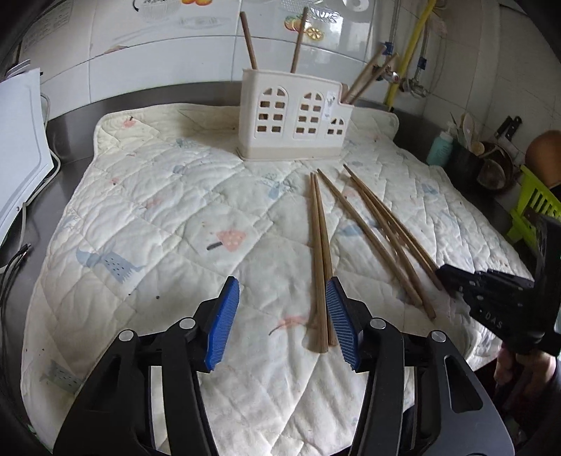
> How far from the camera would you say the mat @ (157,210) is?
Around 21.0 centimeters.
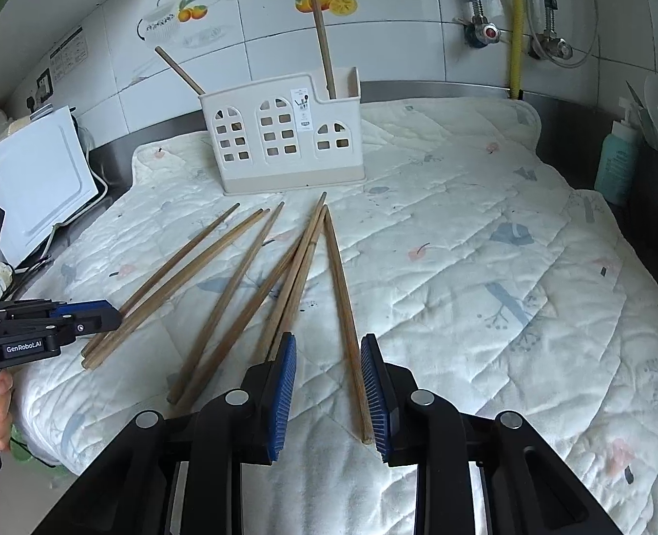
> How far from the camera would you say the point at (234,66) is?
Around 43.1 centimeters.
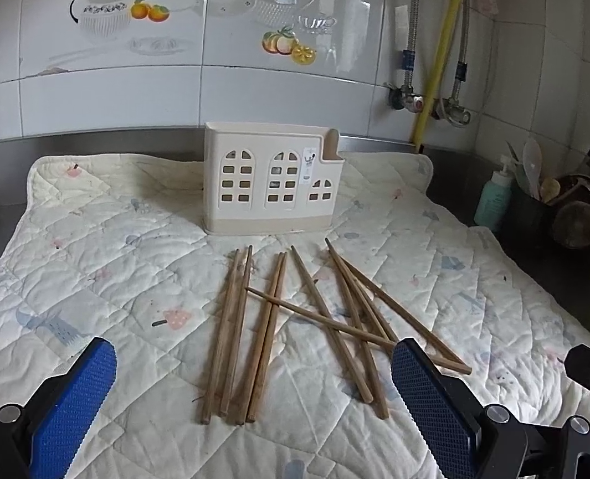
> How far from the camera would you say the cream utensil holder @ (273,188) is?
Around 44.9 centimeters.
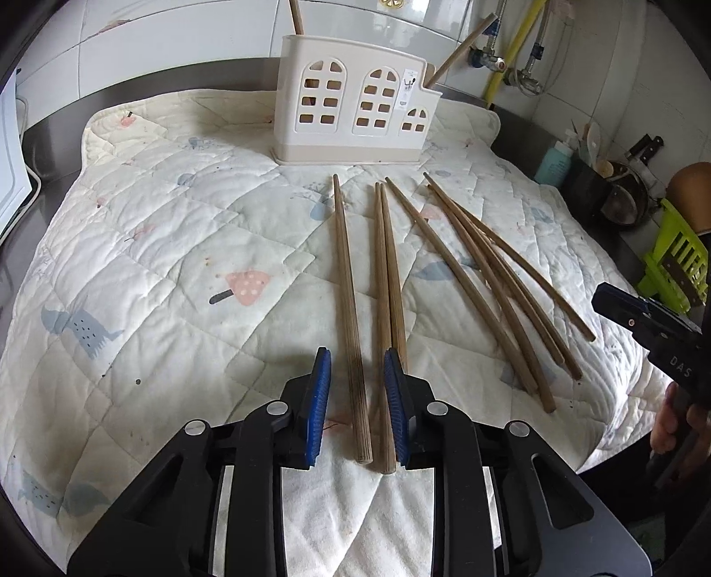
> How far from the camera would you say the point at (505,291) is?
Around 19.7 centimeters.
